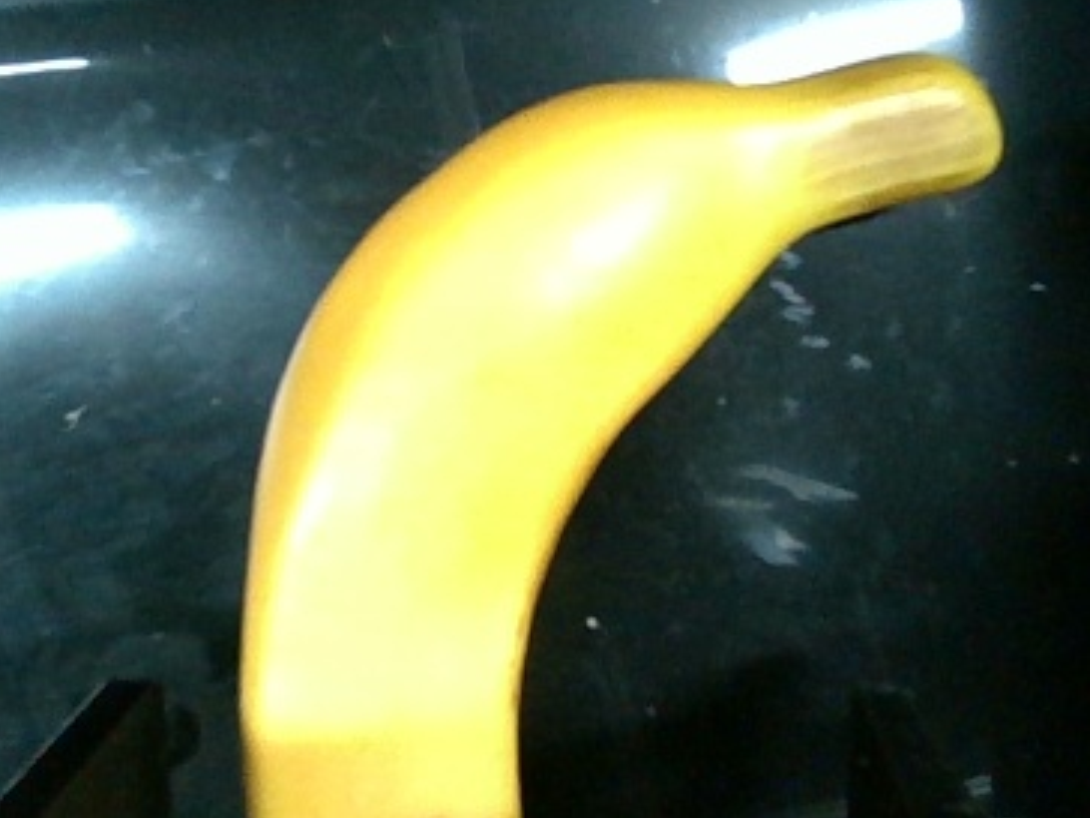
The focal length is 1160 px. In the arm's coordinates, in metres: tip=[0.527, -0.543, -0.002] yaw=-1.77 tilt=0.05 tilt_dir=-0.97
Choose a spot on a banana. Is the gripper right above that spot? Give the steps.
Banana: pixel (522, 301)
Spot straight below the gripper: (508, 751)
Gap right in the image ≈ 0.004 m
Gap up in the image ≈ 0.065 m
Image right, in the arm's axes = (cos(yaw), sin(yaw)) = (cos(-1.77), sin(-1.77)) = (-0.198, -0.980)
Image up, in the arm's axes = (-sin(yaw), cos(yaw)) = (0.980, -0.198)
Move = gap right × image right + gap up × image up = 0.004 × (-0.198, -0.980) + 0.065 × (0.980, -0.198) = (0.063, -0.017) m
Target = tip + move = (0.527, -0.543) + (0.063, -0.017) = (0.590, -0.560) m
Distance to move = √(0.063² + (-0.017)²) = 0.065 m
Lined up (within 0.02 m)? 0.065 ≥ 0.02, so no
